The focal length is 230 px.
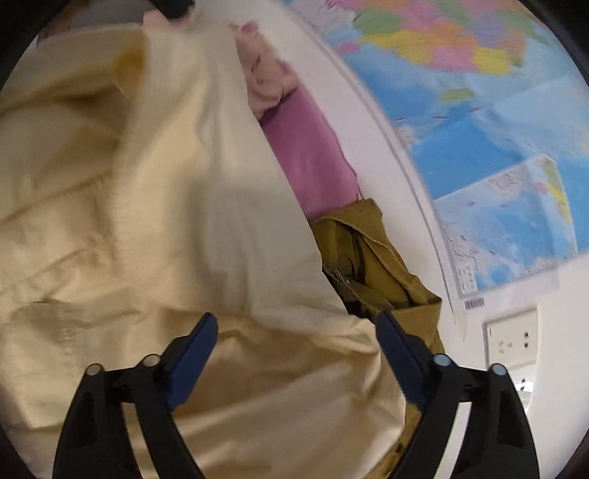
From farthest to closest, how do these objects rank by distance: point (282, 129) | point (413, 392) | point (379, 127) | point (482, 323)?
point (282, 129), point (379, 127), point (482, 323), point (413, 392)

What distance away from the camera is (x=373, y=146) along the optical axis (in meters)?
0.288

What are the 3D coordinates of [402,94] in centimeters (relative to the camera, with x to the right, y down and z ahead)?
(14.5, -22.1, 23.0)

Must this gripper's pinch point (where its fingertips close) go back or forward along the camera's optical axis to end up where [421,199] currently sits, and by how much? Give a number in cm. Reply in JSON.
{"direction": "forward", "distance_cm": 13.0}

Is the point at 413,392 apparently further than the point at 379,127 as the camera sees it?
No

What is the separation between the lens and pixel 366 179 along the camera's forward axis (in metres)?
0.310

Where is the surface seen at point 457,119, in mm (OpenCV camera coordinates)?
(198, -168, 190)

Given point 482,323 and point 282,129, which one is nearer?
point 482,323

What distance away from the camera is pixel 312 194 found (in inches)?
13.41

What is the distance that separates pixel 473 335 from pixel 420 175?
9.13 inches

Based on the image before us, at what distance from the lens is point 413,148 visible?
0.812 ft

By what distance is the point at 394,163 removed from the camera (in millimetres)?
274

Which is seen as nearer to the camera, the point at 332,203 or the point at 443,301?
the point at 443,301

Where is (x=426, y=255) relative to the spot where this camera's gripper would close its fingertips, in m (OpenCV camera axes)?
(0.174, -0.038, 0.141)

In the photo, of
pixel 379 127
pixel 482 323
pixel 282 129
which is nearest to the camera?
pixel 482 323

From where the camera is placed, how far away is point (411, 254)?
0.938 feet

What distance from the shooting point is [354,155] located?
312 mm

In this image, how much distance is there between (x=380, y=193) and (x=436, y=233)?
0.314 ft

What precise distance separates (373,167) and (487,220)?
0.176 meters

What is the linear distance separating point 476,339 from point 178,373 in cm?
34.4

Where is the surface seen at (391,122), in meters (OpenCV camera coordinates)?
(0.132, -0.184, 0.256)

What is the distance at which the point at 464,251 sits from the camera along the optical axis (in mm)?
231

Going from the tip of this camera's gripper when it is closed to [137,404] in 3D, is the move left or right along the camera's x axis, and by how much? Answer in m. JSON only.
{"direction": "left", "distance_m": 0.049}

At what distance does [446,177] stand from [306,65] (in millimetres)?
323

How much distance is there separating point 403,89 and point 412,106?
3.1 cm

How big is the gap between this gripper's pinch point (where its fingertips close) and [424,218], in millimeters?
230

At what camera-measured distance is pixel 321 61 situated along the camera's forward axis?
29.6 centimetres
